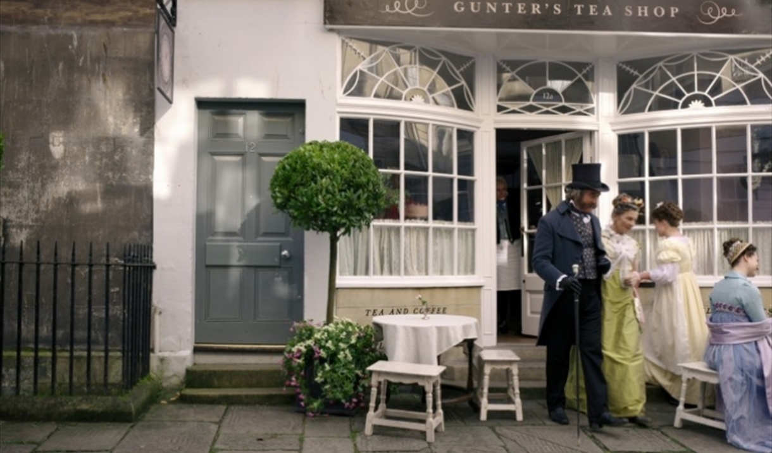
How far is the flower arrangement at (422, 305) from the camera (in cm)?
764.6
